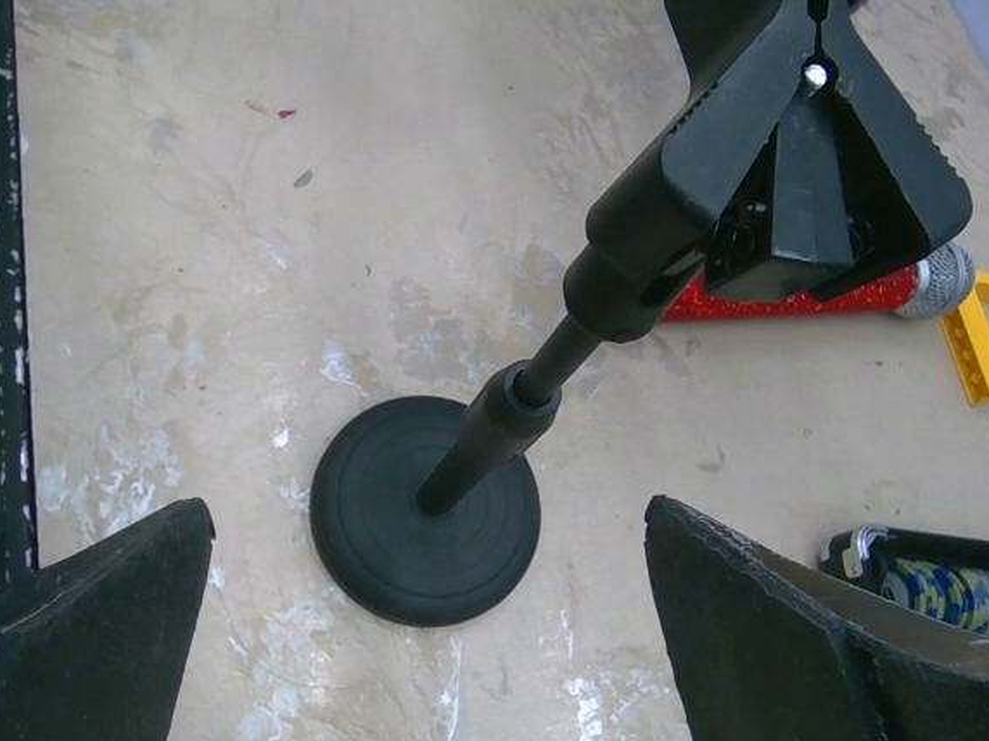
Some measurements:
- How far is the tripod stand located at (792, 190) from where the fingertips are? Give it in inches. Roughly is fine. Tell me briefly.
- Distance is 4 inches.
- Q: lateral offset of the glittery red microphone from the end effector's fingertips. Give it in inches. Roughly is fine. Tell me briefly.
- Best guess: 11 inches to the right.
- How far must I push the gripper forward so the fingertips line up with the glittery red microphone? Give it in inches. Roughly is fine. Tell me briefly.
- About 11 inches.
